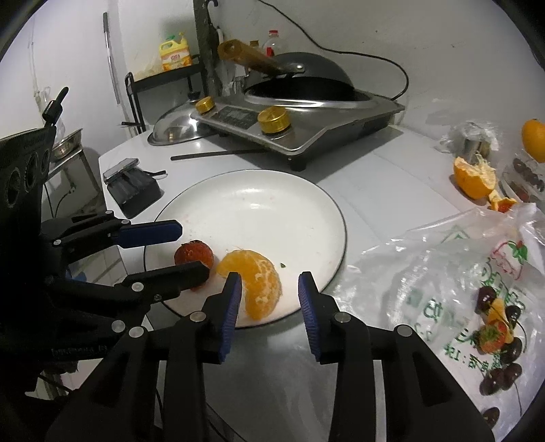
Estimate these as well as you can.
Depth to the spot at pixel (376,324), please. About 14 cm.
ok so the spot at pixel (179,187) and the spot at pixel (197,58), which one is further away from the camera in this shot The spot at pixel (197,58).
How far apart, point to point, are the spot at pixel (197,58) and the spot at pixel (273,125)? About 94 cm.
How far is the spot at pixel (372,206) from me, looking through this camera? About 24 cm.
